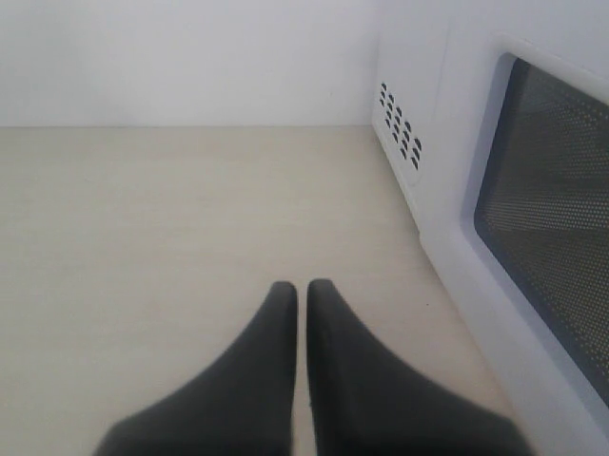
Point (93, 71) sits 602 millimeters from the camera.
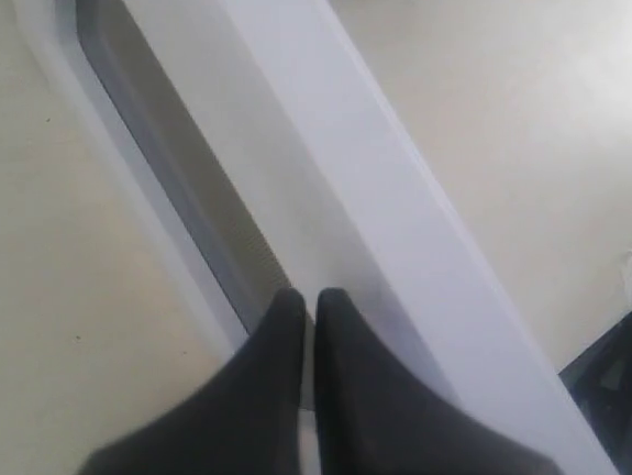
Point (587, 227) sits 478 millimeters from the camera.
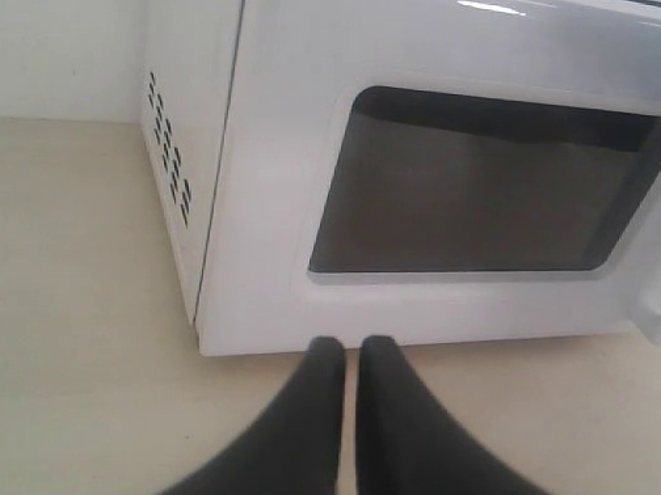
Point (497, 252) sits 404 millimeters from the camera.
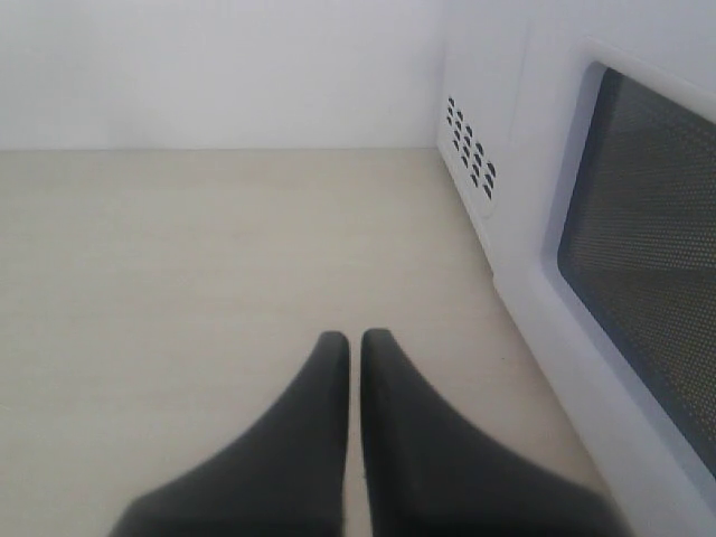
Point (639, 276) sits 265 millimeters from the camera.
